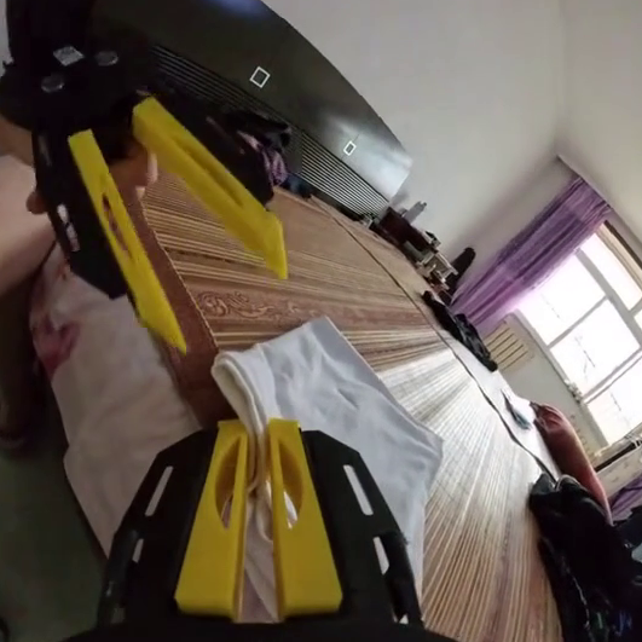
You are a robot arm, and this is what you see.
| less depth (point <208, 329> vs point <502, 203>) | point <208, 329> |
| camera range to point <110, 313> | 46cm |
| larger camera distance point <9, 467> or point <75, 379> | point <9, 467> |
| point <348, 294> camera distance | 122cm |
